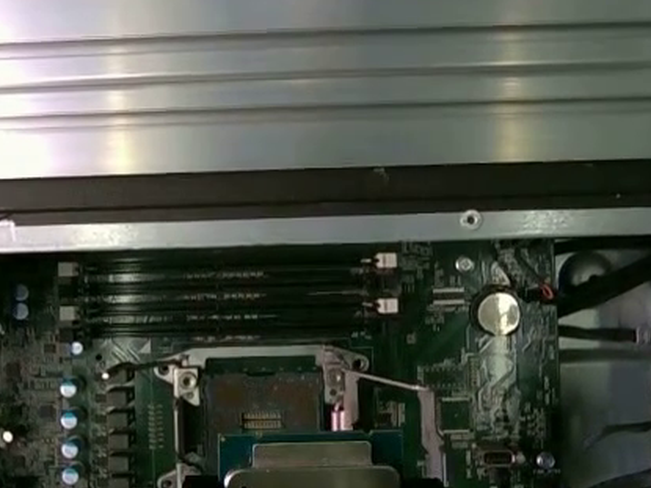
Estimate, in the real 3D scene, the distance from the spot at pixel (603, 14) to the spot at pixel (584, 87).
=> 4.0 centimeters.
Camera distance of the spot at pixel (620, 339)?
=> 32.5 centimeters.
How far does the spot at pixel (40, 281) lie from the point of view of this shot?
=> 29.2 centimeters.
